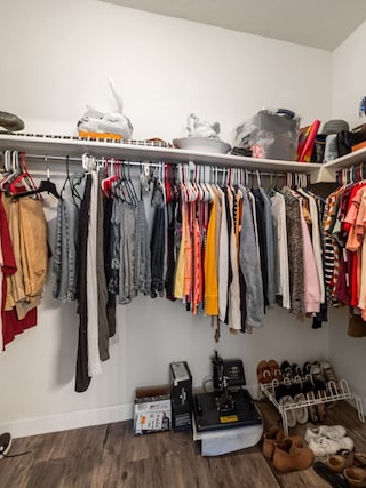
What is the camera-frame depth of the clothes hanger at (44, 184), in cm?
129.4
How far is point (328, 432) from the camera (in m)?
1.579
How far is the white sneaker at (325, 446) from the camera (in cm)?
147.6
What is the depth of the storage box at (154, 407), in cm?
162.1
